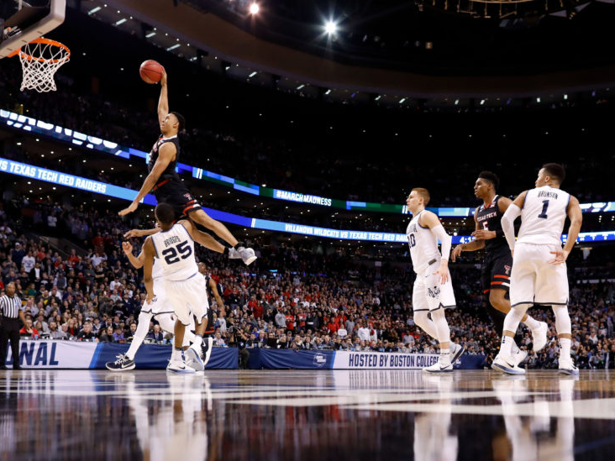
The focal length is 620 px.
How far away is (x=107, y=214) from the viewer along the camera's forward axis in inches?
1121

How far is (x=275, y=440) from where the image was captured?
128 cm

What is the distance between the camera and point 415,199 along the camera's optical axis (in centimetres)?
737

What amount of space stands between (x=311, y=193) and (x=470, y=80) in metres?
12.7

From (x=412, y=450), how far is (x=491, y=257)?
663cm

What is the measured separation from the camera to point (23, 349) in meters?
12.5

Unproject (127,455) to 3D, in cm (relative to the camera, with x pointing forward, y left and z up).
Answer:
(109, 31, -39)

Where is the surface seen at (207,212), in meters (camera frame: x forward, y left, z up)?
(32.41, 5.17, 0.96)

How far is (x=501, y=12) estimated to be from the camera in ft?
65.4

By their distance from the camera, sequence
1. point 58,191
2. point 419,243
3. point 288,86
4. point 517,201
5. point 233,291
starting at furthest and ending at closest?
1. point 288,86
2. point 58,191
3. point 233,291
4. point 419,243
5. point 517,201

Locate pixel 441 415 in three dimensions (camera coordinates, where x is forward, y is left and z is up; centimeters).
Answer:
(176, -38, -53)

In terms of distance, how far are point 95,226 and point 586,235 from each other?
97.3ft

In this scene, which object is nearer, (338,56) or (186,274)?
(186,274)

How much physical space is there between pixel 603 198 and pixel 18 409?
135 ft

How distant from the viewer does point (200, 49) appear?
105 feet

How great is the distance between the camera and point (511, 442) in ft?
3.88

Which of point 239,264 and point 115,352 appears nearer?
point 115,352

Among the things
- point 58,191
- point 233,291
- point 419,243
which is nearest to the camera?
point 419,243

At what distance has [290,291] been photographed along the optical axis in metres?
26.7

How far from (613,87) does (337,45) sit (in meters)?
17.0

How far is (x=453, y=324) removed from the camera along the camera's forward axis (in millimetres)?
29381

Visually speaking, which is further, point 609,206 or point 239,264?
point 609,206

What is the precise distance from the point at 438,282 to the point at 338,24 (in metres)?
29.2
